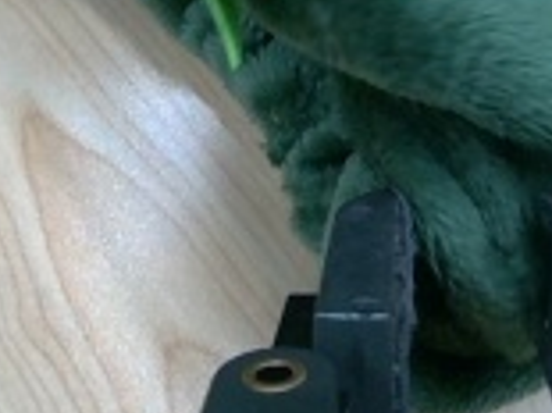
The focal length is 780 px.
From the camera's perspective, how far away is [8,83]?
16.8cm

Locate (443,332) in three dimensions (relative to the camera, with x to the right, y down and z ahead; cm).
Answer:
(2.2, 1.7, 9.9)

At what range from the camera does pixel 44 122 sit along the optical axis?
0.164 m

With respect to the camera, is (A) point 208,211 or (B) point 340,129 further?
(A) point 208,211

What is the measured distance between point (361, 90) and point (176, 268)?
57mm

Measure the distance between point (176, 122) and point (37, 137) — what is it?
0.027 meters

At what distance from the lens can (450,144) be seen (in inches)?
3.86

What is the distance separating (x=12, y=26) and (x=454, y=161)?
0.114 m

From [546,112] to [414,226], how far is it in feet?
0.071

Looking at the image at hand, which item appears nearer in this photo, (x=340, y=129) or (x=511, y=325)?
(x=511, y=325)

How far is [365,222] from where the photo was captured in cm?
9.2

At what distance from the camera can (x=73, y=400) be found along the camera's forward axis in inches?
5.49

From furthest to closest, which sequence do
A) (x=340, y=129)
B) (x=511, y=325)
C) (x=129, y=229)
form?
(x=129, y=229) > (x=340, y=129) > (x=511, y=325)

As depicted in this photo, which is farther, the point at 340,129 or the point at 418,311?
the point at 340,129

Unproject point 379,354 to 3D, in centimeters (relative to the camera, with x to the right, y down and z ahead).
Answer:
(1.0, 1.4, 7.4)

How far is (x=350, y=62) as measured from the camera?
0.097 m

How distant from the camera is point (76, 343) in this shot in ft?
0.472

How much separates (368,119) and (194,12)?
0.217 ft

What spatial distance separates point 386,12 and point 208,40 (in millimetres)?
74

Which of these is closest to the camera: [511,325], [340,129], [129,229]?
[511,325]

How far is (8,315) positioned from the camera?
0.146 meters

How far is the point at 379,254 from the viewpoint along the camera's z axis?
85mm

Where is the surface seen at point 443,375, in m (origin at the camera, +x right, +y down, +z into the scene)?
(0.023, 0.023, 0.103)
